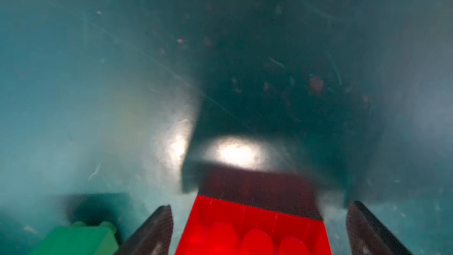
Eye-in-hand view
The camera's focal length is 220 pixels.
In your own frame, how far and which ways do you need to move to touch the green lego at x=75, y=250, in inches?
3.2 inches to the left; 0.7 inches down; 0.1 inches back.
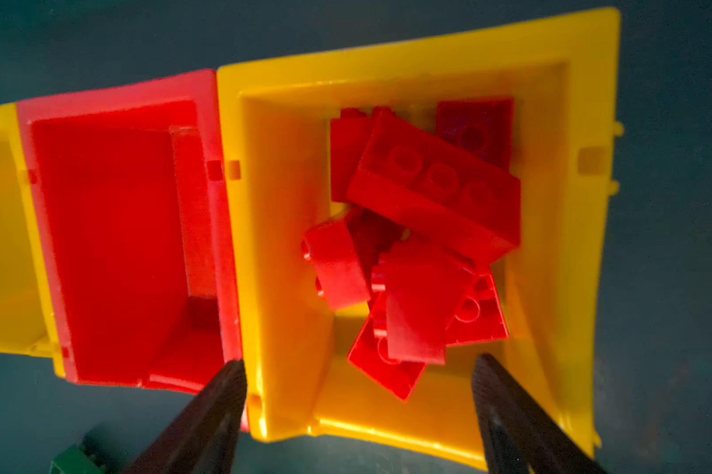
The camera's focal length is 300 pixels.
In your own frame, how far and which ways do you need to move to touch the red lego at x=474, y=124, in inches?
2.2 inches to the right; 2.4 inches up; 2.7 inches forward.
